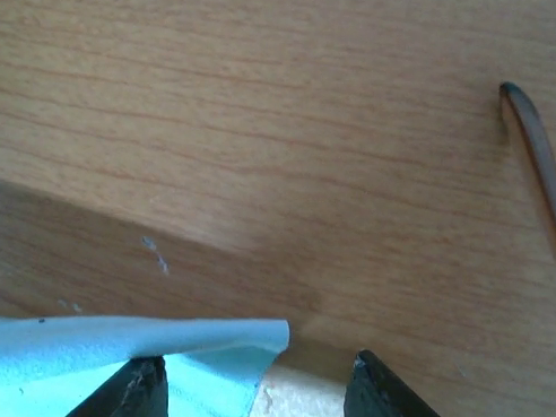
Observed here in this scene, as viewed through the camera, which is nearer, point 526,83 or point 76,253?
point 526,83

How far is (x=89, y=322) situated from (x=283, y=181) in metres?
0.056

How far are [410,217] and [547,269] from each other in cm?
2.7

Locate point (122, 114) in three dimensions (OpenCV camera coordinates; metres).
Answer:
(-0.035, -0.021, 0.099)

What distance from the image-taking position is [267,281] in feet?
0.323

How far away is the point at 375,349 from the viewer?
0.315 ft

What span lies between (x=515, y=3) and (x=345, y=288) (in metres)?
0.062

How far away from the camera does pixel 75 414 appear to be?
2.45 inches

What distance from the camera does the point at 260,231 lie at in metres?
0.097

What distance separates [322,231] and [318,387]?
0.118 feet

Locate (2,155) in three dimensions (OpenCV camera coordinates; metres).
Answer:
(-0.069, -0.013, 0.107)

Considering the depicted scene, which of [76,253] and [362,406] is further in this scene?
[76,253]

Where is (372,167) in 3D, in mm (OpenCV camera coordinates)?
(19, -8, 91)

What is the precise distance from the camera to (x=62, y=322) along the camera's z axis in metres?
0.101

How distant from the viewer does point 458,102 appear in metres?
0.086

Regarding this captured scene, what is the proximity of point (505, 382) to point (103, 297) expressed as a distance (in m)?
0.092

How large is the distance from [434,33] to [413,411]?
2.61 inches

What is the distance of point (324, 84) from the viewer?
0.295 ft

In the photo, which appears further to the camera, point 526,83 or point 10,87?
point 10,87

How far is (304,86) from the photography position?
0.091 metres

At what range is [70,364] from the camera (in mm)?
92
